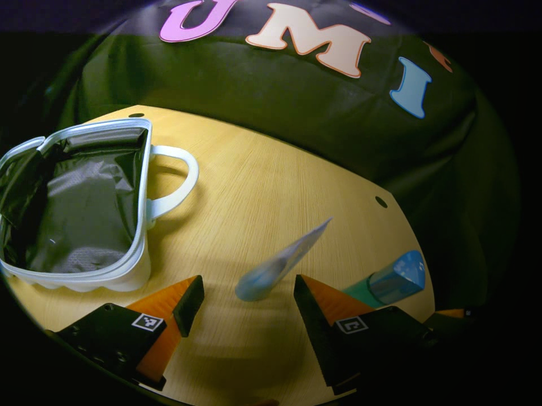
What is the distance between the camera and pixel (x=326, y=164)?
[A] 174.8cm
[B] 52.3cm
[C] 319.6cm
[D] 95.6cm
[B] 52.3cm
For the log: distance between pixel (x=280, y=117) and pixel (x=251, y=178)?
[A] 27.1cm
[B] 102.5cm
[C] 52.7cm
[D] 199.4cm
[A] 27.1cm
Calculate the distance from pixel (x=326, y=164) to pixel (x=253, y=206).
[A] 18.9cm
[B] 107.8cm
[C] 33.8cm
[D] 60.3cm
[C] 33.8cm
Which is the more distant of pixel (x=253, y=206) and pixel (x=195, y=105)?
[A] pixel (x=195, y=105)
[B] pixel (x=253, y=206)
[A] pixel (x=195, y=105)
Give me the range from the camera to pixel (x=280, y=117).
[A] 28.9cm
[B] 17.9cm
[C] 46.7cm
[C] 46.7cm
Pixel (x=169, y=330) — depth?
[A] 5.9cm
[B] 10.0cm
[A] 5.9cm
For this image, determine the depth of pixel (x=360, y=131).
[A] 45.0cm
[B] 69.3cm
[A] 45.0cm
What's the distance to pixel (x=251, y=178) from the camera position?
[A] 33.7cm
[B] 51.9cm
[A] 33.7cm
